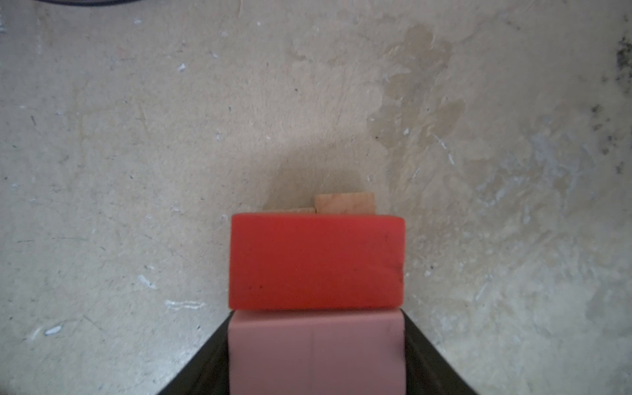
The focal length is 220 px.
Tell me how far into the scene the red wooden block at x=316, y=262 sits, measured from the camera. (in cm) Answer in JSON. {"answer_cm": 7.5}
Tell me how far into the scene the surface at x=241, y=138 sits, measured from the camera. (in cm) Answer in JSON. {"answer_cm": 10.3}
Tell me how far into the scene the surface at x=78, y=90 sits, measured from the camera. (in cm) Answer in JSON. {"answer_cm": 9.9}
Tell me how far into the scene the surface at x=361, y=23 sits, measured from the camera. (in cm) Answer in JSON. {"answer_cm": 10.6}
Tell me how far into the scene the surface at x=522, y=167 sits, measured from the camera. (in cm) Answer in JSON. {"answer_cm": 11.2}
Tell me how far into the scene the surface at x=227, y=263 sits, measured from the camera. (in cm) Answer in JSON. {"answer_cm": 10.3}
